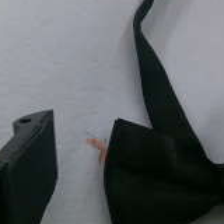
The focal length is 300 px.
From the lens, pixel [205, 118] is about twelve centimetres away.
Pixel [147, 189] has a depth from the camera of ten centimetres.
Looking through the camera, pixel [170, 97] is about twelve centimetres away.
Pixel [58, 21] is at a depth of thirteen centimetres.
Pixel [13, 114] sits thirteen centimetres from the camera.
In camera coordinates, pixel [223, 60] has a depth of thirteen centimetres.
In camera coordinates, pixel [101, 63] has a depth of thirteen centimetres.
